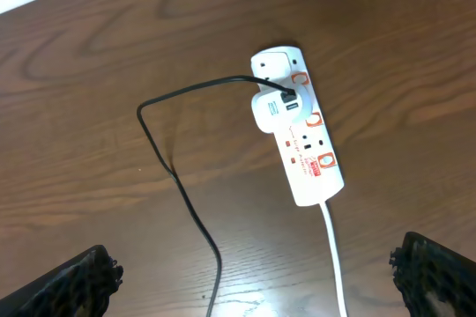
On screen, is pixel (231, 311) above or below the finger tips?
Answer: below
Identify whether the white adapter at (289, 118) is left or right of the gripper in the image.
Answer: right
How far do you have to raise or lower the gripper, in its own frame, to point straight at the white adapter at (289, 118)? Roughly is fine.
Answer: 3 cm down
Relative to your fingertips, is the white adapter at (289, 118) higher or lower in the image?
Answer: higher
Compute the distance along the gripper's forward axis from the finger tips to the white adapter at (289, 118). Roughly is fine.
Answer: 25 cm
